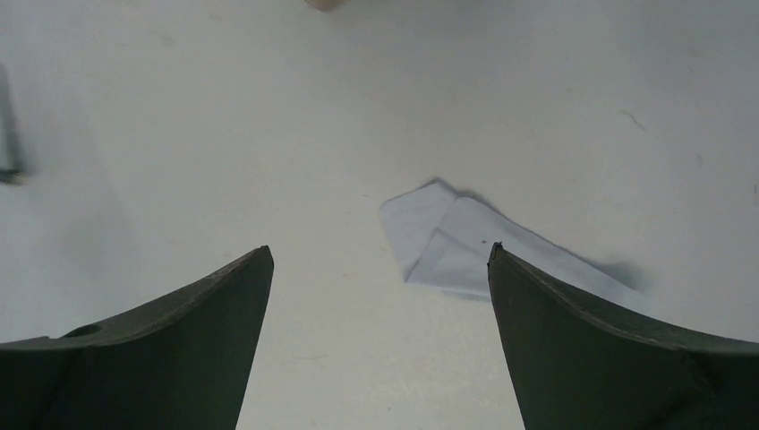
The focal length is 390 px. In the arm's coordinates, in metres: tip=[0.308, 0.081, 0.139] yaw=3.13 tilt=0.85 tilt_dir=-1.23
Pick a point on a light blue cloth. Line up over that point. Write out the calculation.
Light blue cloth: pixel (456, 246)
Spot straight below the gripper: (445, 221)
Offset right in the picture: about 0.007 m
Offset up in the picture: about -0.018 m
Picture right, in the arm's axes = (cos(yaw), sin(yaw)) = (cos(3.13), sin(3.13)) = (-1.000, 0.012)
Picture up, in the arm's axes = (-sin(yaw), cos(yaw)) = (-0.012, -1.000)
Move = offset right * picture right + offset up * picture up = 0.007 * (-1.000, 0.012) + (-0.018) * (-0.012, -1.000) = (-0.007, 0.018) m
New position = tip + move = (0.308, 0.081) + (-0.007, 0.018) = (0.301, 0.099) m
Length of the move = sqrt((-0.007)^2 + 0.018^2) = 0.019 m
Lined up already (within 0.02 m)? 0.019 < 0.02, so yes
